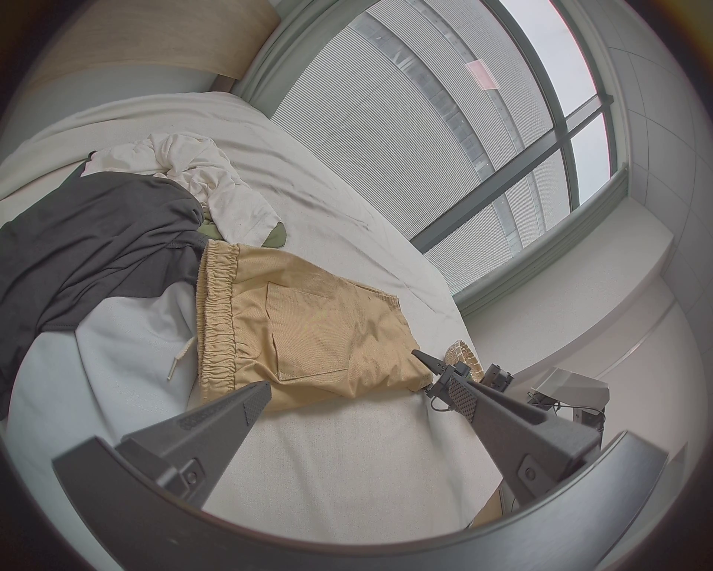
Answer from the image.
Which object, the surface at (x=452, y=217) or the surface at (x=394, y=429), has more distance to the camera? Use a full sentence.
Answer:
Of the surface at (x=452, y=217) and the surface at (x=394, y=429), the more remote from the camera is the surface at (x=452, y=217).
Which has the larger distance to the camera, the surface at (x=282, y=231) or the surface at (x=458, y=186)? Use a full sentence.
Answer:
Comparing how far the surface at (x=282, y=231) and the surface at (x=458, y=186) are from the camera, the farther is the surface at (x=458, y=186).
What's the as-the-crow-flies distance from the surface at (x=394, y=429) to the surface at (x=282, y=231) (m)? Use a full sentence.
Answer:
Taking depth into account, the surface at (x=394, y=429) and the surface at (x=282, y=231) are 0.42 m apart.
How much distance separates the camera from the surface at (x=215, y=325) (m)? Use a full sentence.
Answer:
The surface at (x=215, y=325) appears at a camera distance of 0.15 m.
